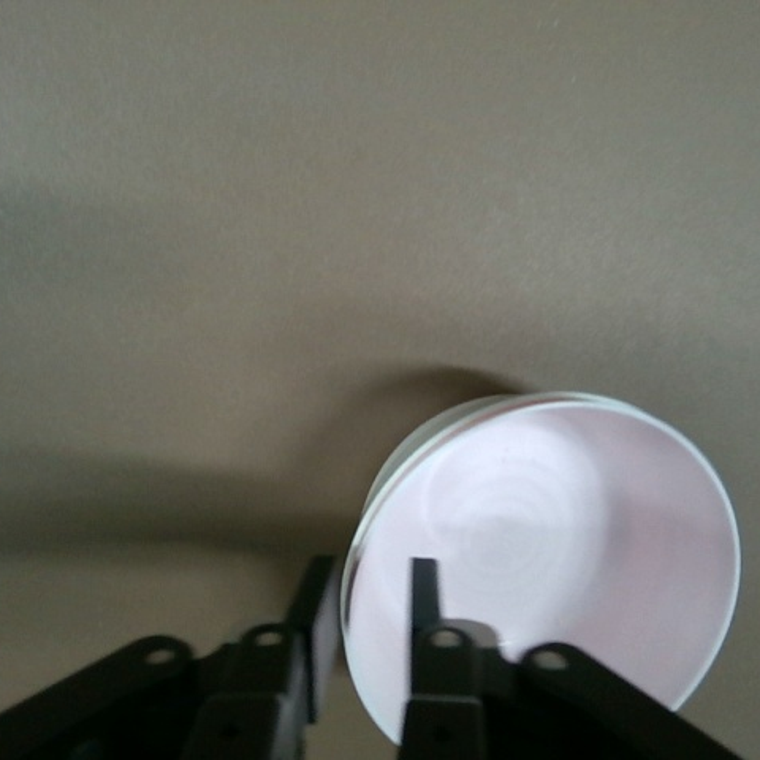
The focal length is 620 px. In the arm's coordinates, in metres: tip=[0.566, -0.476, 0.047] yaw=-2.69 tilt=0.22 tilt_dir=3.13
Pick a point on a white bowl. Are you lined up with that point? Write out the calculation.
White bowl: pixel (573, 521)
Going straight down, the gripper lands at: (368, 599)
Offset right in the picture ≈ 0.070 m
Offset up in the picture ≈ 0.011 m
Picture right, in the arm's axes = (cos(yaw), sin(yaw)) = (cos(-2.69), sin(-2.69)) = (-0.900, -0.436)
Picture up, in the arm's axes = (-sin(yaw), cos(yaw)) = (0.436, -0.900)
Move = offset right × picture right + offset up × picture up = 0.070 × (-0.900, -0.436) + 0.011 × (0.436, -0.900) = (-0.058, -0.040) m
Goal = tip + move = (0.566, -0.476) + (-0.058, -0.040) = (0.508, -0.516) m
Distance to move = √((-0.058)² + (-0.040)²) = 0.070 m
Lined up (within 0.02 m)? 0.070 ≥ 0.02, so no
